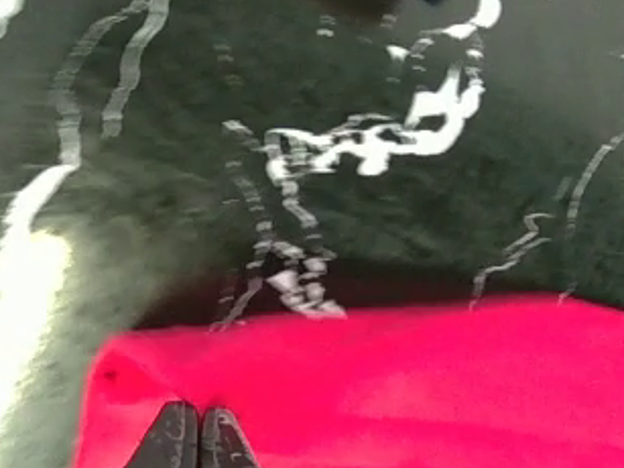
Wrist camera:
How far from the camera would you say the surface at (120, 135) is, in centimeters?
23.8
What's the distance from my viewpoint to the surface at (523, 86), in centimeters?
25.4
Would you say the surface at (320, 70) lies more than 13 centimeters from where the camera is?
yep
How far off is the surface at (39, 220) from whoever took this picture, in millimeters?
235
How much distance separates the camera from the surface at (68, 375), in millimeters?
237
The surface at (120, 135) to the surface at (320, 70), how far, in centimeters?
6.2
